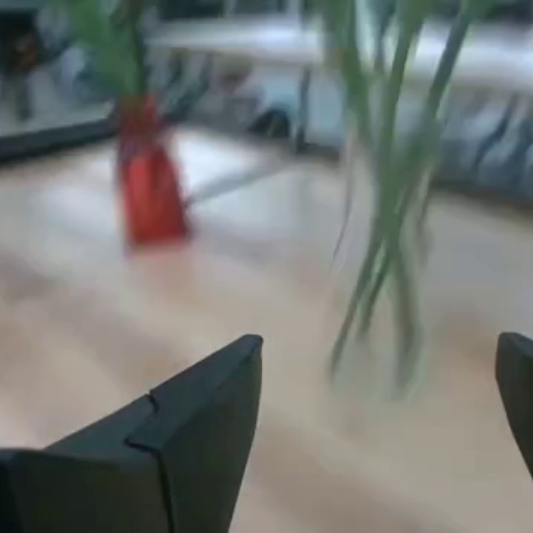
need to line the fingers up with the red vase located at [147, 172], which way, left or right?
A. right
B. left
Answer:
B
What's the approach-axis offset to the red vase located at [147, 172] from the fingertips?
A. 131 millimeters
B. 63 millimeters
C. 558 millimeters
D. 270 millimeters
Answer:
D
